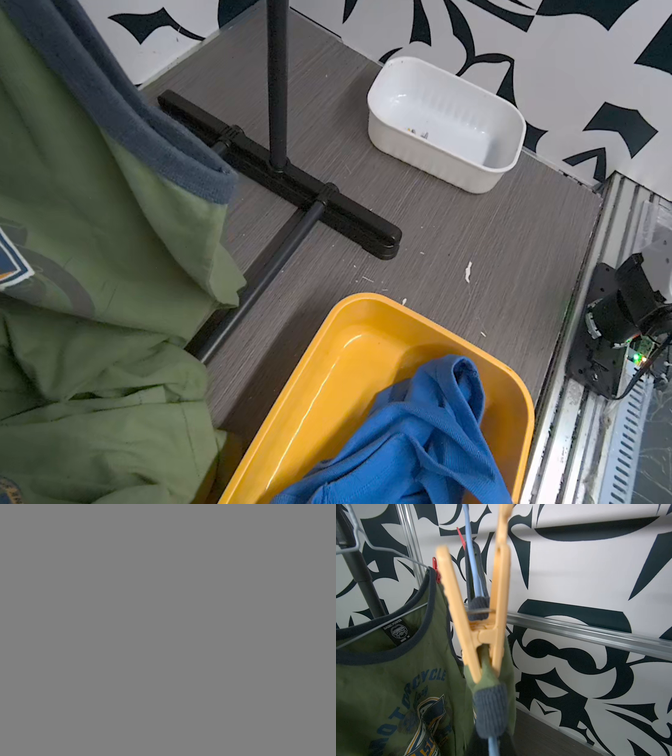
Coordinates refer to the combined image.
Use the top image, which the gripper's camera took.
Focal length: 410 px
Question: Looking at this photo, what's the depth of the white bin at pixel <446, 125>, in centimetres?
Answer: That's 71.5 cm.

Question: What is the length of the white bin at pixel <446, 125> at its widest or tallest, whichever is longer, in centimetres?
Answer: Around 25.9 cm, longest side.

